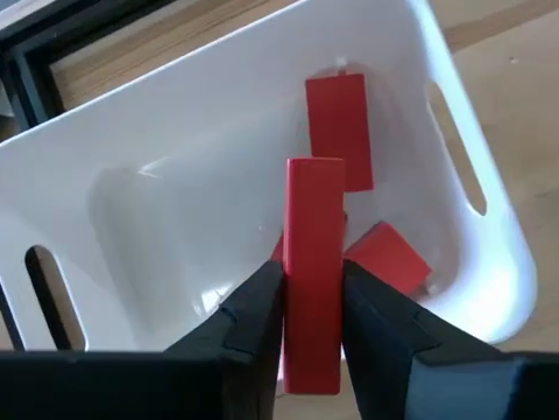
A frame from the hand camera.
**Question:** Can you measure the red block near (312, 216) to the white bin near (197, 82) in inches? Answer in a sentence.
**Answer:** It's about 4.0 in.

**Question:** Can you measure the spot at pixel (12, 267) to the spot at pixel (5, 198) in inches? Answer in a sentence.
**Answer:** It's about 1.2 in.

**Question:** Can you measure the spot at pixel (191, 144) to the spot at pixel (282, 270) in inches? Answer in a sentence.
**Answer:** It's about 5.8 in.

